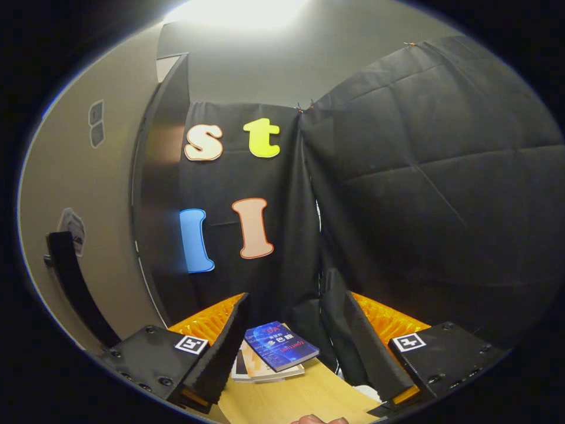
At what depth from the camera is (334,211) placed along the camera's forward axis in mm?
736

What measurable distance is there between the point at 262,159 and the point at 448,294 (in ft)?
3.114

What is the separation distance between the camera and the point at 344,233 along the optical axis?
693 mm

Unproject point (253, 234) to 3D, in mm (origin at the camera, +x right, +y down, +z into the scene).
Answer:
(-126, 110, 806)

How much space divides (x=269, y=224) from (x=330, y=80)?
3.377 ft

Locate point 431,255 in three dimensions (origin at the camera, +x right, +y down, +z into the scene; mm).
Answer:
(404, 133, 394)

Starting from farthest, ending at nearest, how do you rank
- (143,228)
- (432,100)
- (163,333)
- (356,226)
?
1. (356,226)
2. (432,100)
3. (143,228)
4. (163,333)

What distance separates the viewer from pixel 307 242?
82.6cm

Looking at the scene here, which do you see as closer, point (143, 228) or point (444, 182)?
point (143, 228)

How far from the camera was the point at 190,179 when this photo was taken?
70.4cm

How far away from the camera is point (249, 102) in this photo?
0.901m

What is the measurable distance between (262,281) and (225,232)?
0.997ft

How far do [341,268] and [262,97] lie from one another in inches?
44.19

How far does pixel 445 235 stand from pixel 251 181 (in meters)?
0.770

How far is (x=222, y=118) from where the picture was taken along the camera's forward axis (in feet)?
2.655

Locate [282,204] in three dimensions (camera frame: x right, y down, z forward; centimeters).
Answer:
(-0.2, -3.9, 88.7)

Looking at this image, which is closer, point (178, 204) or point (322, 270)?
point (178, 204)

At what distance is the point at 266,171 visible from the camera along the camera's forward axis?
87.5 cm

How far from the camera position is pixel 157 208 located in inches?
11.65

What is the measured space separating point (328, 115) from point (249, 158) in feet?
1.430

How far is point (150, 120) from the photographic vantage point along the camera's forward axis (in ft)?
0.711

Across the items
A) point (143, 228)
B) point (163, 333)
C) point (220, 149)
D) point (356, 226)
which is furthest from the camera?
point (220, 149)

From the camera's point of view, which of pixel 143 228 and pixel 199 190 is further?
pixel 199 190
